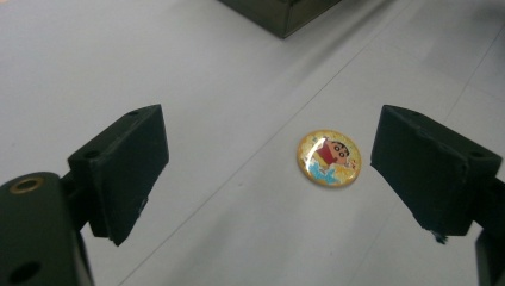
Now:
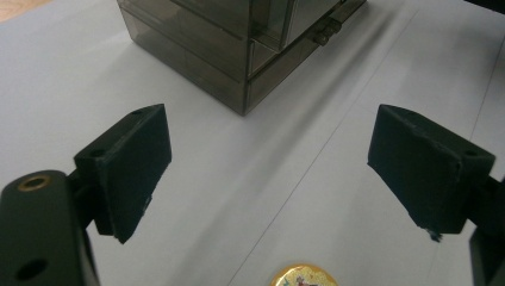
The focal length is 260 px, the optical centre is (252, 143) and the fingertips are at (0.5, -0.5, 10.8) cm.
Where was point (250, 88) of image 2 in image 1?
[292, 10]
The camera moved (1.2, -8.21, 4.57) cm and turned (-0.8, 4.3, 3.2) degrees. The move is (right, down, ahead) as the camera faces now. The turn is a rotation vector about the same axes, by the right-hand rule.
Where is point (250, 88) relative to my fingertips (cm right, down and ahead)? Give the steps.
Same point in image 1: (292, 10)
Lens distortion: small
With the camera's turn undone = (292, 10) rotated by (0.8, -4.3, -3.2) degrees = (265, 5)
Parallax in y = 5 - 88 = -83 px
Pixels from centre = 5 - 143 = -138 px
Depth = (focal length · move down - pixels from centre · move ahead) / parallax = (260 · (-8.21) - (-138) · 4.57) / (-83) = (-2134.6 - (-630.66)) / (-83) = -1503.94 / (-83) = 18.1 cm
Right of the camera = (x - centre x) · depth / focal length = (250 - 252) · 18.1 / 260 = -0.1 cm
Down from the camera = (y - centre y) · depth / focal length = (88 - 143) · 18.1 / 260 = -3.8 cm
From the fingertips = (right, down, depth) - fingertips = (-0.1, -3.8, 18.1) - (0.5, -0.5, 10.8) = (-0.6, -3.3, 7.3) cm
Between the fingers? no
